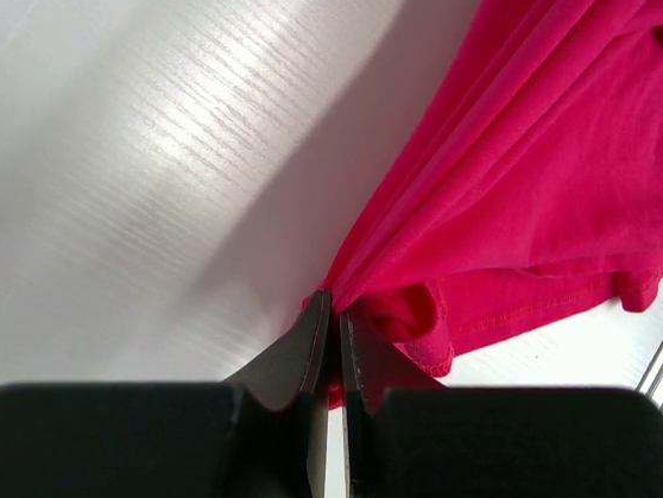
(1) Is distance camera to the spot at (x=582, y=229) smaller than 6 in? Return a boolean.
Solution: False
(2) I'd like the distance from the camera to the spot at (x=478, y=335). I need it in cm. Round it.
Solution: 27 cm.
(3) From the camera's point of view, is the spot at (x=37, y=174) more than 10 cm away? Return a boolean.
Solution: True
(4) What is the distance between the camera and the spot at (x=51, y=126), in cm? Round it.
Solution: 16 cm.
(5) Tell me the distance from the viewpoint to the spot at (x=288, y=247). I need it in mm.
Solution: 208 mm.
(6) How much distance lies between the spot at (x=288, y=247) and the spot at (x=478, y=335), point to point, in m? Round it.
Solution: 0.13 m.
